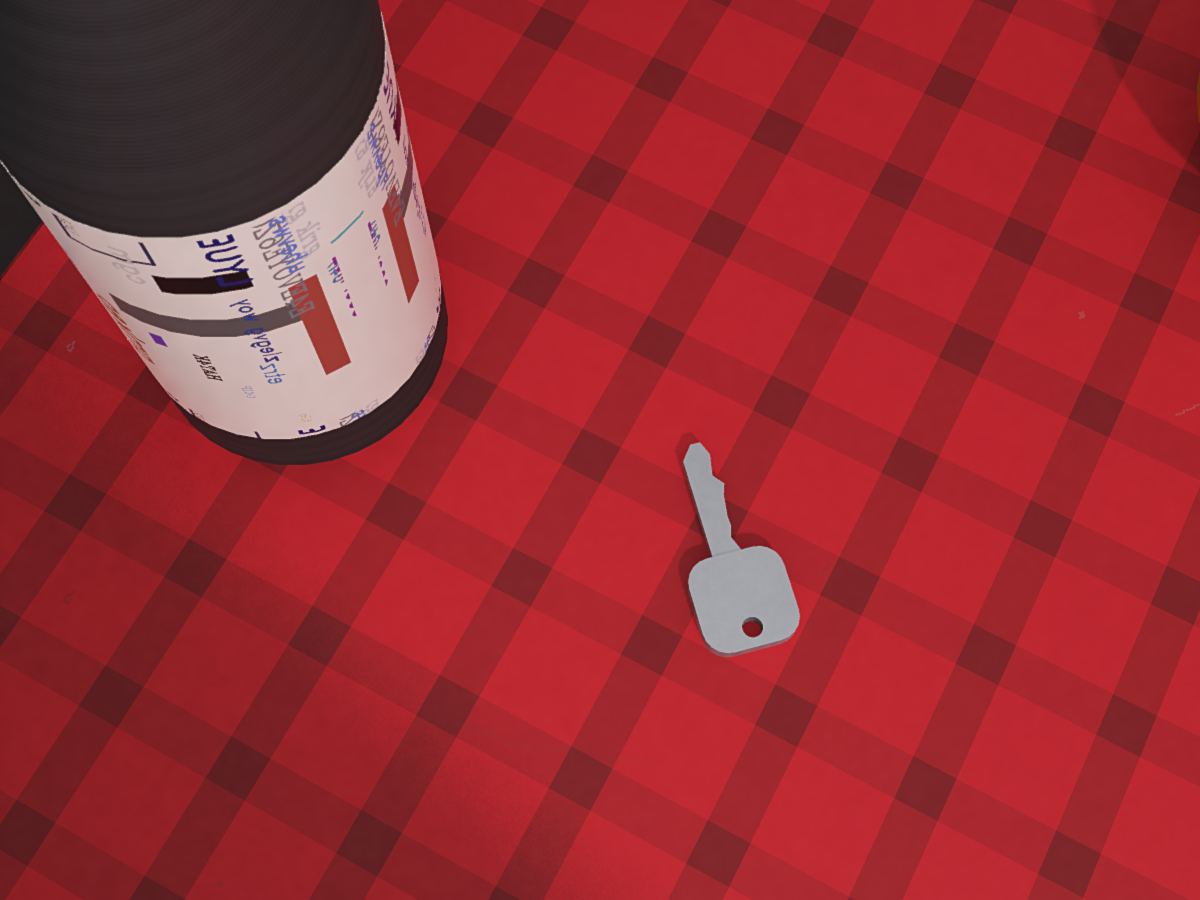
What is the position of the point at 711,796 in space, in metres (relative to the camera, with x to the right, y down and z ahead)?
(0.021, 0.064, 0.272)

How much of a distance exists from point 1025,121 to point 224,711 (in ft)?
0.68

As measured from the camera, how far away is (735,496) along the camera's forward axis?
293 mm

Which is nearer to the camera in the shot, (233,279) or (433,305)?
(233,279)

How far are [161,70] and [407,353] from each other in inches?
3.94

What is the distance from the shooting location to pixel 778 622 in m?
0.28

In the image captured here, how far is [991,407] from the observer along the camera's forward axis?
29.9cm

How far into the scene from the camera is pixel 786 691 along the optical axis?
0.916 ft

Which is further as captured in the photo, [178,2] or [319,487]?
[319,487]

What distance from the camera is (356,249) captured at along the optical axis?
23.3 centimetres

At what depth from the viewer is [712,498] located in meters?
0.29

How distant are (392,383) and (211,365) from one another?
41mm

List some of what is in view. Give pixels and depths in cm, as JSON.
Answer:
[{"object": "key", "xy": [734, 575], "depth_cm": 28.3}]

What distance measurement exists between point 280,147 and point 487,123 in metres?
0.13

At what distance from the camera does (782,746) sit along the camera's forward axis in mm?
276

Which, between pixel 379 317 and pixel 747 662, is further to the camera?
pixel 747 662

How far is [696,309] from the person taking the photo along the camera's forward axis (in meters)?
0.31

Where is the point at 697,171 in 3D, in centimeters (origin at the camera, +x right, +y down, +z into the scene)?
(2.1, -6.0, 31.9)
